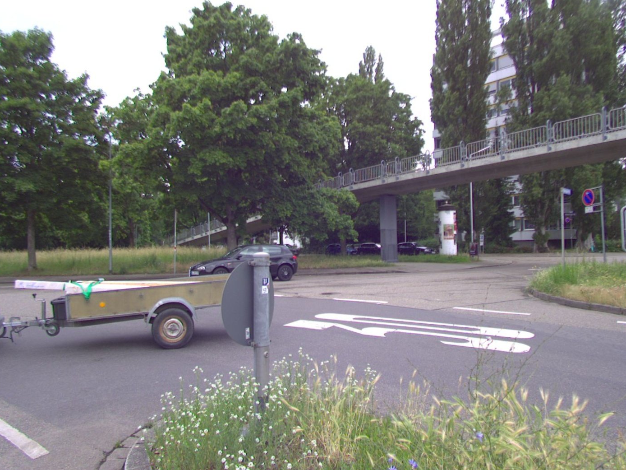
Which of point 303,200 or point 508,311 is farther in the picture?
point 303,200

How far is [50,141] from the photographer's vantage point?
26819mm

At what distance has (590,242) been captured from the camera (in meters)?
45.3

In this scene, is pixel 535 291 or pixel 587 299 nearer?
pixel 587 299

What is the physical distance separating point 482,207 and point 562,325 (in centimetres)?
4140

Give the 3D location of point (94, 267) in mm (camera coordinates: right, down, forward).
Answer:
(-12548, 1787, 25836)

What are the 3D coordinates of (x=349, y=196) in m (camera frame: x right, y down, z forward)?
(2.17, -2.22, 26.98)

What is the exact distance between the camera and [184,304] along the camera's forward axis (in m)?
6.42

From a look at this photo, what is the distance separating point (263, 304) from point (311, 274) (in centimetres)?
1609

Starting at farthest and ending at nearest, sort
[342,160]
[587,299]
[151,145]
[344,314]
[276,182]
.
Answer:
1. [342,160]
2. [276,182]
3. [151,145]
4. [587,299]
5. [344,314]

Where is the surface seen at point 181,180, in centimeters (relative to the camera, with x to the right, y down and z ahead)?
(-593, -240, 2038)

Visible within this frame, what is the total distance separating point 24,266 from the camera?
26427mm

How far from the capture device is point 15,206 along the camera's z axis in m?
21.6

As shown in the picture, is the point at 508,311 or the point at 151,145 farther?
the point at 151,145

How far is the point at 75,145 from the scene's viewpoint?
2110 centimetres

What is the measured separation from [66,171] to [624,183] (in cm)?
4573

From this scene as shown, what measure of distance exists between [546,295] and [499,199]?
43.3m

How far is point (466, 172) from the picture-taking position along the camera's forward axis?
80.5 feet

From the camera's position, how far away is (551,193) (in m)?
42.3

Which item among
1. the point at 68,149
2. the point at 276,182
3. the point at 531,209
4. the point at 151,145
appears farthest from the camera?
the point at 531,209

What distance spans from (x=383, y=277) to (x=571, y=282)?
27.3 ft

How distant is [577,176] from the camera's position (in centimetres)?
3941

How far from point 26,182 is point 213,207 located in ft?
29.0
